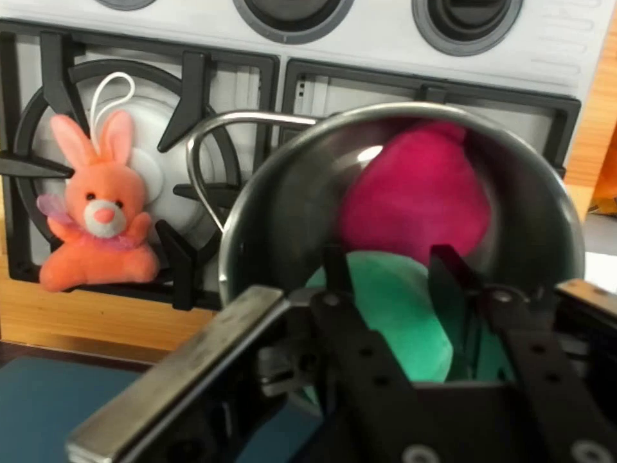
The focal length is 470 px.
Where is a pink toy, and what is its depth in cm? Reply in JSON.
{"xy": [101, 224], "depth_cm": 22.0}
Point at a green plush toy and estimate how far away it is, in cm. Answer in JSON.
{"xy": [389, 277], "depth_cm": 14.8}
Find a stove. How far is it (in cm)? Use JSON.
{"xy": [310, 56], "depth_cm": 22.9}
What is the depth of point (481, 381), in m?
0.104
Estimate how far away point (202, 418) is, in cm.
8.5
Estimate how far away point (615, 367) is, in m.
0.104
